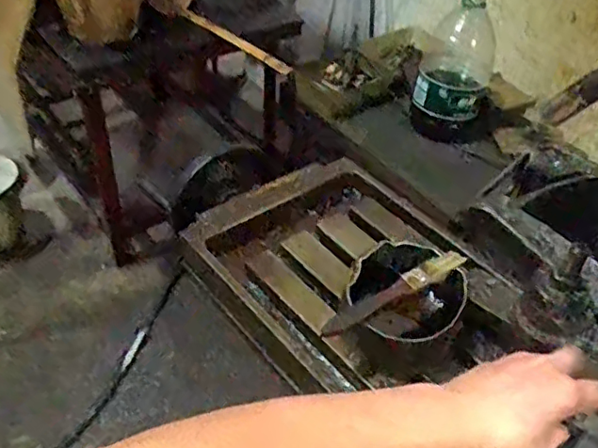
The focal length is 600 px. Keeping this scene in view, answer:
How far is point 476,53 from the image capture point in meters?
1.471

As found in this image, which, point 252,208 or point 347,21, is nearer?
point 252,208

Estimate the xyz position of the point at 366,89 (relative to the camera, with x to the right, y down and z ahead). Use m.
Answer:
(0.194, -0.383, 1.708)

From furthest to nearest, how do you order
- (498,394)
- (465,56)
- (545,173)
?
(465,56) → (545,173) → (498,394)

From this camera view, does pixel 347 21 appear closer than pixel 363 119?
No

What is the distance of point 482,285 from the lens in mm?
555

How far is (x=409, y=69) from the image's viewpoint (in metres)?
1.737

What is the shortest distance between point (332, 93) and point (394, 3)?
62.2 centimetres

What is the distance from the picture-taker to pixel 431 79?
1.455 metres

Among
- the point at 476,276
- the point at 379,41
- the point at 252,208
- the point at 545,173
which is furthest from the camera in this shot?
the point at 379,41

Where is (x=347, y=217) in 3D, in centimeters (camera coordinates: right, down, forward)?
(5.8, -0.7, 71.1)

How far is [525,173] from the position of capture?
0.782m

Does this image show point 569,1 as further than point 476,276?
Yes

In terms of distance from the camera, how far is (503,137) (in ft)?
5.018

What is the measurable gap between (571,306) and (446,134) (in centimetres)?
104.8

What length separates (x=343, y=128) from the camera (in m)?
1.493

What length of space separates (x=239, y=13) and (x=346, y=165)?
2.944ft

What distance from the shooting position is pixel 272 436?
1.013 feet

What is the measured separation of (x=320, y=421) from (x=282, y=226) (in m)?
0.373

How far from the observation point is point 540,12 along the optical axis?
1.581 metres

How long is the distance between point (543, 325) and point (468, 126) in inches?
43.10

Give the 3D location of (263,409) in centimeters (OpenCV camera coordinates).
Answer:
(-1.9, 10.1, 32.5)

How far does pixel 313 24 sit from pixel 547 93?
955 millimetres
